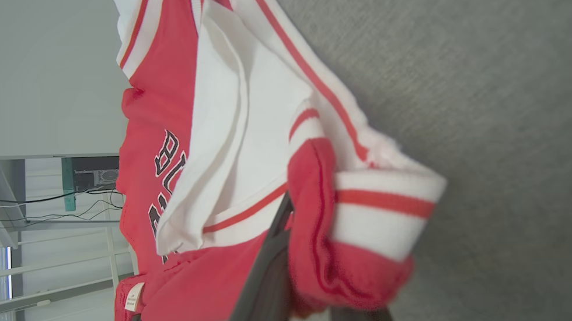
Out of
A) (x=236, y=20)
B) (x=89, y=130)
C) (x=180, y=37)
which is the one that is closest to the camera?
(x=236, y=20)

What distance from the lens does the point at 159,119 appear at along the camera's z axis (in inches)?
8.22

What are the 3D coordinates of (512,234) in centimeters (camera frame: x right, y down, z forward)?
(4.9, 1.6, 5.8)

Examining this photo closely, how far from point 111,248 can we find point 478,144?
2.37 metres

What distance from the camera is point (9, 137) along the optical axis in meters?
0.88

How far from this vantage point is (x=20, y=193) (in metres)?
1.21

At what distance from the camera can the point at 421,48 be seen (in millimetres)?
69

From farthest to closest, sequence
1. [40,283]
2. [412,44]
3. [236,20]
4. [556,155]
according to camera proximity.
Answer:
[40,283] > [236,20] > [412,44] > [556,155]

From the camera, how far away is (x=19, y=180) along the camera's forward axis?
3.985ft

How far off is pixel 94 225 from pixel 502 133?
1.85 m

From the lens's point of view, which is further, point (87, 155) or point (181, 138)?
point (87, 155)

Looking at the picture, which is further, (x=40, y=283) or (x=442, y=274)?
(x=40, y=283)

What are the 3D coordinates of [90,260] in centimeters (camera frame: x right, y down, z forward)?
(-131.1, 67.1, 197.9)

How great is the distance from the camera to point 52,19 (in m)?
0.62

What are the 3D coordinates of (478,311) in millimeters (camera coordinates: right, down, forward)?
(48, 38, 66)

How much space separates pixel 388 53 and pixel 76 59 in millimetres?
860

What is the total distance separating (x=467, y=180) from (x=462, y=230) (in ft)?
0.04

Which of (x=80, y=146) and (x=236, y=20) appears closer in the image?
(x=236, y=20)

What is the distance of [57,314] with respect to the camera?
1836 millimetres

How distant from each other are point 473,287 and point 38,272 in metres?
2.47

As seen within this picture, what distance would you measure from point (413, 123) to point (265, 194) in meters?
0.07

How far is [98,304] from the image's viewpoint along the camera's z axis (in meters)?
1.94

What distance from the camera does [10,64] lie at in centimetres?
68.5
